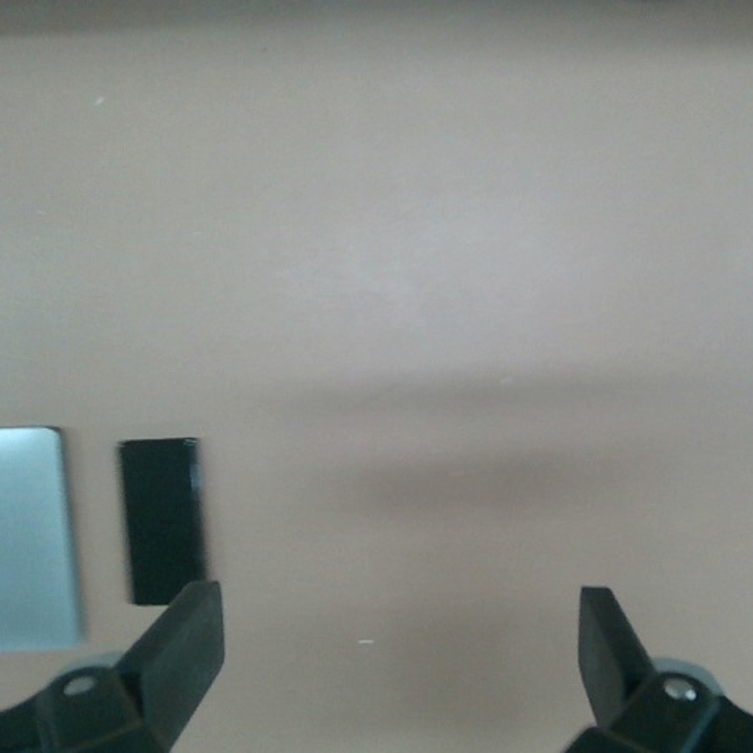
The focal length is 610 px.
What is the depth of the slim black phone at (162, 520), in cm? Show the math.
Physical span ~ 7.1 cm
Opposite edges: (126, 523), (201, 518)
Span in the image = sqrt((201 - 126)**2 + (523 - 518)**2) = 75 px
Depth = focal length * physical span / span in the image = 610 * 7.1 / 75 = 57.7 cm
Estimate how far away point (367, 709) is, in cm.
58.9
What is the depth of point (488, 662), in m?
0.586
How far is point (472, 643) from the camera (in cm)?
58.4
